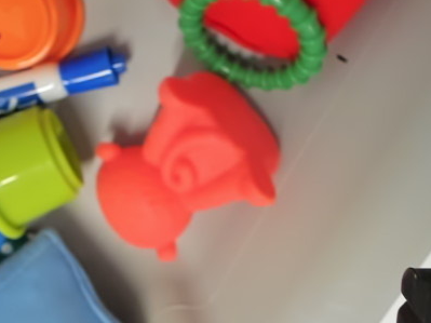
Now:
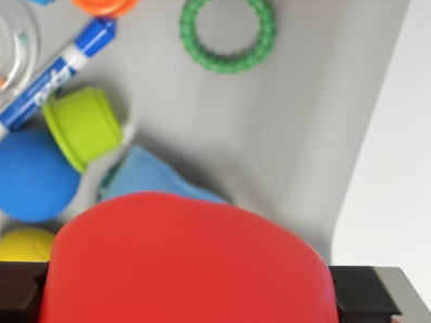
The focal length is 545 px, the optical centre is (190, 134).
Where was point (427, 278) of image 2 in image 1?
out of view
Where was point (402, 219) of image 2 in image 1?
out of view
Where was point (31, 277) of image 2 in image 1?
on the gripper
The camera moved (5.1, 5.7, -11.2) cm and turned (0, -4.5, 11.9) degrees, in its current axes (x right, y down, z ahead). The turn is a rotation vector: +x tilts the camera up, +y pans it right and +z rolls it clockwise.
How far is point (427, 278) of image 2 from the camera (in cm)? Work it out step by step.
Same point in image 1: out of view, so can't triangulate
Depth ≈ 42.8 cm
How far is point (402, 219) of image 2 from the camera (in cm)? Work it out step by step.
Same point in image 1: out of view, so can't triangulate
Depth ≈ 41.4 cm
